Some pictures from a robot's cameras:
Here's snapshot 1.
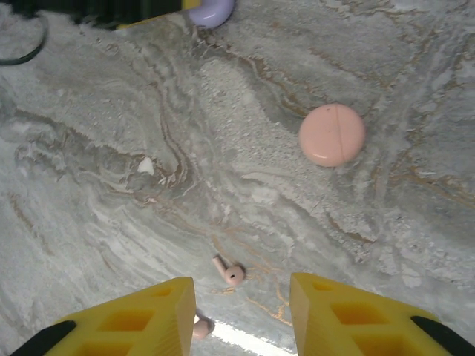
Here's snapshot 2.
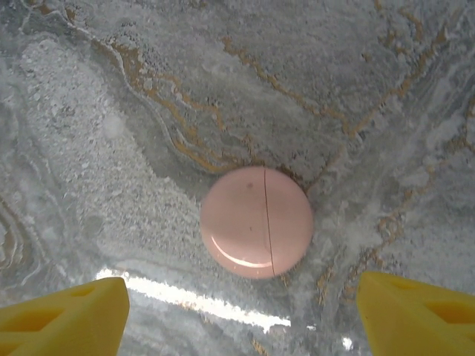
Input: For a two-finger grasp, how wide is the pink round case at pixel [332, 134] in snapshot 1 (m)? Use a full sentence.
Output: A grasp on the pink round case at pixel [332, 134] in snapshot 1 requires a jaw opening of about 0.049 m.
